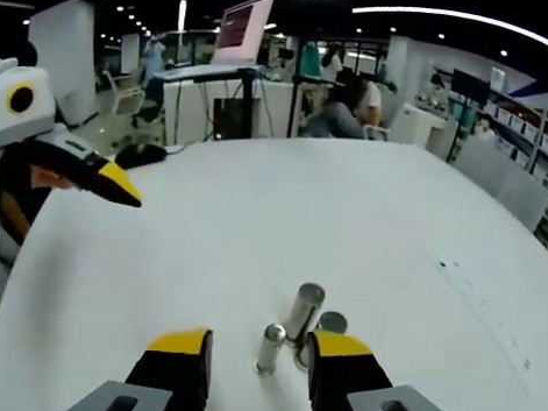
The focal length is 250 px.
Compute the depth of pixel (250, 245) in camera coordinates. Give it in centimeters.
28.6 centimeters.
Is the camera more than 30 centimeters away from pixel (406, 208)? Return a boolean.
True
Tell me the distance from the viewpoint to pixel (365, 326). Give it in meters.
0.206 meters.
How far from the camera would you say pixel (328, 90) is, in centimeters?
194.7 centimeters.
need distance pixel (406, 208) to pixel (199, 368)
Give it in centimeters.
44.1 centimeters.
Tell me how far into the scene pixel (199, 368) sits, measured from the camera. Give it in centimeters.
7.2 centimeters.
